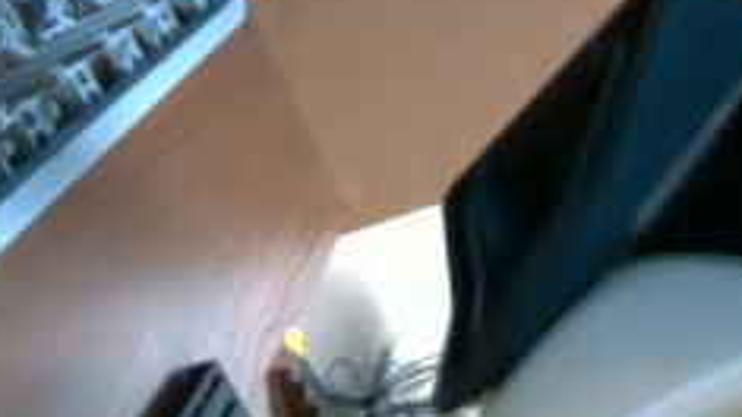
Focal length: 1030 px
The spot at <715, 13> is 38.2 centimetres above the table.
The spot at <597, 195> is 36.1 centimetres above the table.
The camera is 38.2 centimetres above the table.
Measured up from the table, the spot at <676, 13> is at 37.7 centimetres.
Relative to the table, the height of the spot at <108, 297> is 0.0 centimetres.
